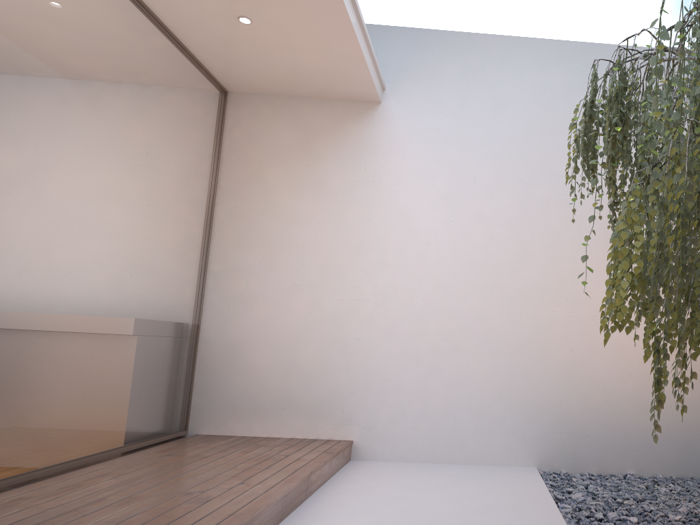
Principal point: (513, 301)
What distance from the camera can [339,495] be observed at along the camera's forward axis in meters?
3.07

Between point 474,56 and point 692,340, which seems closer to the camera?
point 692,340

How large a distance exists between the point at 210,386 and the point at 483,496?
7.11 feet

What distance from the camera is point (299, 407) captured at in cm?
404

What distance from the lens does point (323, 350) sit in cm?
408

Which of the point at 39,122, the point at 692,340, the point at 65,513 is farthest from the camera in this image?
the point at 39,122

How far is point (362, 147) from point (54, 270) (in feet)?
6.94

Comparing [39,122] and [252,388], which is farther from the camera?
[252,388]

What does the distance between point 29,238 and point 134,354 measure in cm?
101

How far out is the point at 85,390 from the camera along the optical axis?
2.90 metres

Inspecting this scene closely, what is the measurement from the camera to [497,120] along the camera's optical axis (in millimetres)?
4306

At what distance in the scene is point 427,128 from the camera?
4.26 meters

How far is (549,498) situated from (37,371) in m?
2.57

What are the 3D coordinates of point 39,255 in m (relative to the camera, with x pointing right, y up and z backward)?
(-2.09, 0.20, -2.54)

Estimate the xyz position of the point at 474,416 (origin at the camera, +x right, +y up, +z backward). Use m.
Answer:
(-0.25, -0.82, -4.11)

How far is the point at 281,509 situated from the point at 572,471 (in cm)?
216

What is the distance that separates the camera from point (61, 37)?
256 cm

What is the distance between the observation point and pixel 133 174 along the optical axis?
3.16m

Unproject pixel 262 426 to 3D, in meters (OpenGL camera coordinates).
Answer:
(-1.72, -0.87, -4.01)

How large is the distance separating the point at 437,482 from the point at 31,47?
9.52ft

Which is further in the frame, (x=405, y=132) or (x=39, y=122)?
(x=405, y=132)

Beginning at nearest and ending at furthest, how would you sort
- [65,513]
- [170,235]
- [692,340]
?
[692,340] → [65,513] → [170,235]

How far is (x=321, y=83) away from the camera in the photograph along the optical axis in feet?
13.1
